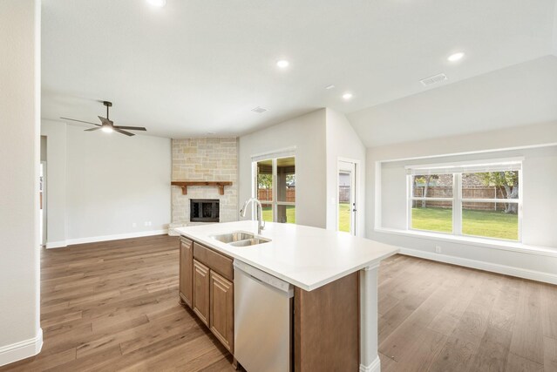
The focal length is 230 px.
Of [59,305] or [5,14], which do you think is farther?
[59,305]

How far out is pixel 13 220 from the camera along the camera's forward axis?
1738 mm

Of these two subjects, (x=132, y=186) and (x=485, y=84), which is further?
(x=132, y=186)

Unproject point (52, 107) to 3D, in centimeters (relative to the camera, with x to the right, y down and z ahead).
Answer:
(-410, -143, 416)

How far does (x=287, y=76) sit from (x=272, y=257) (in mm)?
2405

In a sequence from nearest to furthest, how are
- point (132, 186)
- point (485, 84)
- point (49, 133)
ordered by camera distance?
1. point (485, 84)
2. point (49, 133)
3. point (132, 186)

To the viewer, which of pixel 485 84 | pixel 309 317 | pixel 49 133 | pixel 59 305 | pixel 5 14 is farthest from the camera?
pixel 49 133

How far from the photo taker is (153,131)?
5.81 m

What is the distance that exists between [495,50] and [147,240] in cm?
711

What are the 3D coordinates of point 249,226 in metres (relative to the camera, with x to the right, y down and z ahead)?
(-0.35, 0.50, 2.79)

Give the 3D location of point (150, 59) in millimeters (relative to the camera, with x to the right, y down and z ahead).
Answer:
(-1467, -1447, 2619)

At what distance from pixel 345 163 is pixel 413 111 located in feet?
4.89

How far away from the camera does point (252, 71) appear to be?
2.88m

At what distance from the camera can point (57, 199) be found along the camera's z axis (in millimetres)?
5052

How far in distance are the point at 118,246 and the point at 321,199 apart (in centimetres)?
472

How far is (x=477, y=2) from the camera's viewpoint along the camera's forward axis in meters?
1.80

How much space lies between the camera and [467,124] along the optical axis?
3740mm

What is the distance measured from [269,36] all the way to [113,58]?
6.01ft

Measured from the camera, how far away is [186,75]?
2980 mm

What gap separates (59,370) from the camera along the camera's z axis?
5.55 feet

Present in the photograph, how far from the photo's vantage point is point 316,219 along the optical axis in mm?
4280

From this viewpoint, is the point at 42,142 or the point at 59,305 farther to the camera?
the point at 42,142

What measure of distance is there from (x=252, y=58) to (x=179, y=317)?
292 centimetres
